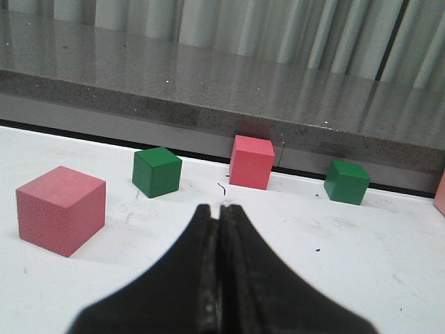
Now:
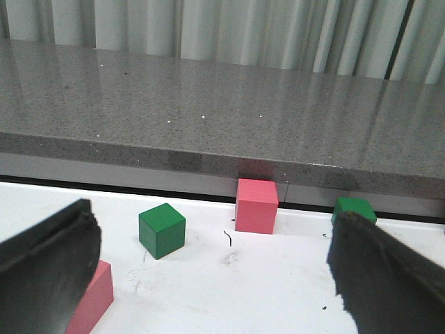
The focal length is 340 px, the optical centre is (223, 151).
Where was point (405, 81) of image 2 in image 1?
[394, 83]
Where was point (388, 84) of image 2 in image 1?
[379, 83]
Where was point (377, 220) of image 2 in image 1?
[368, 188]
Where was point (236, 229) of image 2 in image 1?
[230, 182]
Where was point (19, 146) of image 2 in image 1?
[13, 85]
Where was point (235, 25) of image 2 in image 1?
[235, 15]
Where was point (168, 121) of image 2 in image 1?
[167, 81]
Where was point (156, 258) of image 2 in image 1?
[149, 197]
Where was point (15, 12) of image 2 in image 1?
out of view
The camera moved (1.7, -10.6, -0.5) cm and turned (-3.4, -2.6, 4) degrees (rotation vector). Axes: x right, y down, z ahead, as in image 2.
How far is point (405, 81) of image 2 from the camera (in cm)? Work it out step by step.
Same point in image 1: (394, 83)
Lens distortion: small
With the camera's turn undone = (394, 83) rotated by (3.4, 2.6, -4) degrees = (410, 47)
Disparity in y = 47 - 81 = -34 px
Pixels from centre = 47 - 151 = -104 px
Depth = (focal length * move down - pixels from centre * move ahead) / disparity = (340 * (-10.6) - (-104) * (-0.5)) / (-34) = (-3604 - 52) / (-34) = -3656 / (-34) = 107.5 cm
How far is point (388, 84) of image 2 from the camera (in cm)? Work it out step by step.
Same point in image 1: (379, 83)
Lens distortion: small
With the camera's turn undone = (379, 83) rotated by (3.4, 2.6, -4) degrees = (395, 48)
Disparity in y = 48 - 84 = -36 px
Pixels from centre = 48 - 151 = -103 px
Depth = (focal length * move down - pixels from centre * move ahead) / disparity = (340 * (-10.6) - (-103) * (-0.5)) / (-36) = (-3604 - 51.5) / (-36) = -3655.5 / (-36) = 101.5 cm
